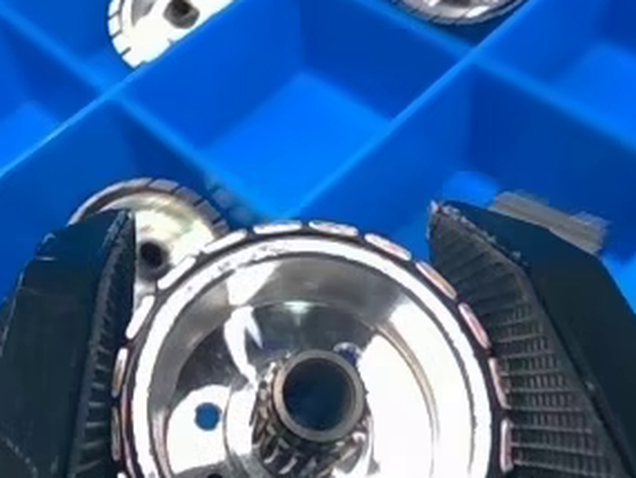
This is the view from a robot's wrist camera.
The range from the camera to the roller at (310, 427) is 84 mm.
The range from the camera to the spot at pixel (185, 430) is 87 mm.
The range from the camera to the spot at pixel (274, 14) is 213 mm.
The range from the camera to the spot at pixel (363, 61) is 219 mm.
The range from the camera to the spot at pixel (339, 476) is 86 mm.
